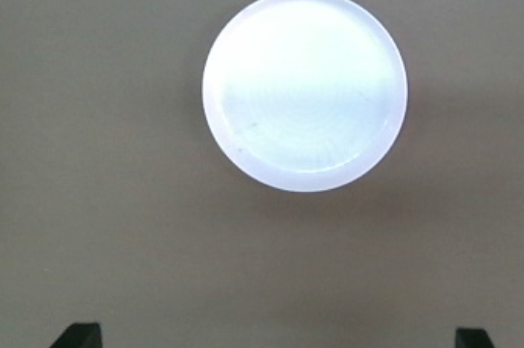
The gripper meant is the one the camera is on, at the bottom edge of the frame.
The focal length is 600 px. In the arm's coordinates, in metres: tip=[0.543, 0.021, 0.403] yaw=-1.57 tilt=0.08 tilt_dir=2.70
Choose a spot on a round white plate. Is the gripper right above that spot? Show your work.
Round white plate: at (304, 92)
Where the gripper would land: (321, 108)
Gap right in the picture ≈ -0.016 m
Gap up in the picture ≈ 0.016 m
Picture right, in the arm's axes = (cos(yaw), sin(yaw)) = (cos(-1.57), sin(-1.57)) = (0.001, -1.000)
Picture up, in the arm's axes = (-sin(yaw), cos(yaw)) = (1.000, 0.001)
Move = gap right · picture right + gap up · picture up = -0.016 · (0.001, -1.000) + 0.016 · (1.000, 0.001) = (0.016, 0.016) m
Target = tip + move = (0.543, 0.021) + (0.016, 0.016) = (0.559, 0.037) m
Length of the move = √(0.016² + 0.016²) = 0.023 m
Lined up (within 0.02 m)? 0.023 ≥ 0.02, so no
